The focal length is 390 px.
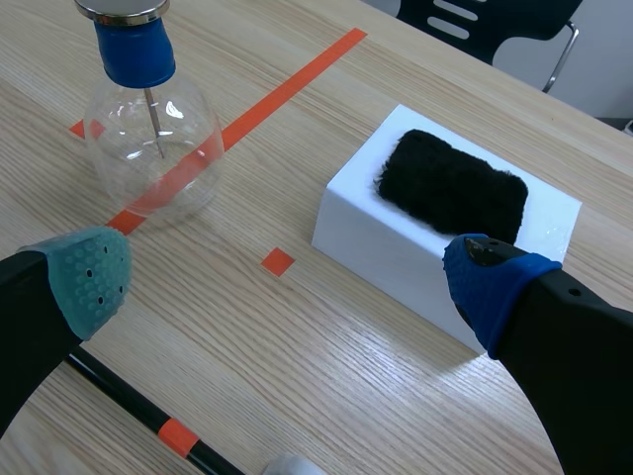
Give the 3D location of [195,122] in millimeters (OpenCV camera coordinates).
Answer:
(-86, -76, 260)

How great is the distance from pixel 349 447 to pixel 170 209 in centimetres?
21.0

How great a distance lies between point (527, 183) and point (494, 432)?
0.176 m

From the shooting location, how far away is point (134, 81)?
221 mm

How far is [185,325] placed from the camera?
0.271 meters

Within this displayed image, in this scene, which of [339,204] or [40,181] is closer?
[339,204]

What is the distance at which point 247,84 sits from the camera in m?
0.400

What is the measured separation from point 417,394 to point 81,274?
24.1 cm

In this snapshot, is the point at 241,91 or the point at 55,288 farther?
the point at 241,91

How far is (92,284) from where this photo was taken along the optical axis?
0.301ft

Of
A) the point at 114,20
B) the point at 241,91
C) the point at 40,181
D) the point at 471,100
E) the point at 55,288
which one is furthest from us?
the point at 471,100

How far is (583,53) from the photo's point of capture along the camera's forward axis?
1.391 m

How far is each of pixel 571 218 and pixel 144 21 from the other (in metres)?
0.292

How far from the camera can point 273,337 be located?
0.276 meters

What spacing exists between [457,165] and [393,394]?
0.536ft

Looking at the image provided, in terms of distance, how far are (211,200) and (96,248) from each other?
237mm

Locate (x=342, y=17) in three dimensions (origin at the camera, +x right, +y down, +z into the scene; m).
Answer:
(0.025, -0.274, 0.482)

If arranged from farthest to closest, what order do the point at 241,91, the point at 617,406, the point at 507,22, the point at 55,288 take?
the point at 507,22, the point at 241,91, the point at 55,288, the point at 617,406

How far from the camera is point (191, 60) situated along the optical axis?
16.01 inches

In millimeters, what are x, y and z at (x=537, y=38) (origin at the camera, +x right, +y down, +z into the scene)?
(460, -423, 819)

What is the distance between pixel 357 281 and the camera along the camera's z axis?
0.307 m

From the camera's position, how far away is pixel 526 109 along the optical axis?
1.454 ft
